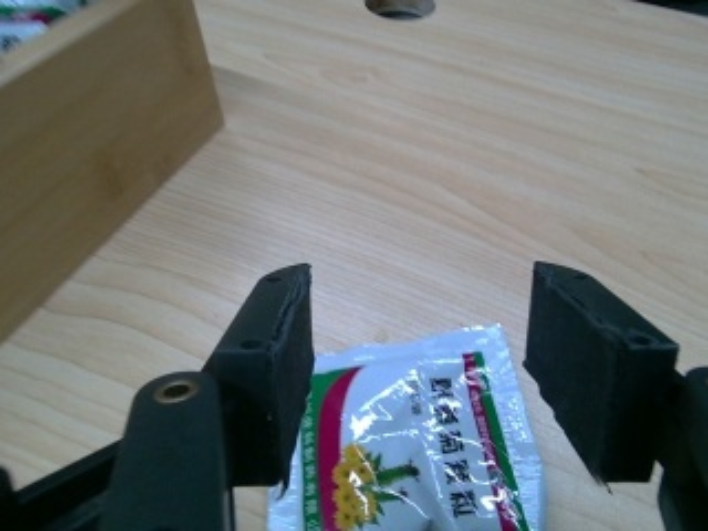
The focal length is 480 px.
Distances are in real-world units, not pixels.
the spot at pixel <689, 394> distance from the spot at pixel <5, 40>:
0.214 m
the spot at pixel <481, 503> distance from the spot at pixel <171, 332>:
0.121 m
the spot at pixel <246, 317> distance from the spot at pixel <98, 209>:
0.144 m
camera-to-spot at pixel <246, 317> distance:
0.082 m
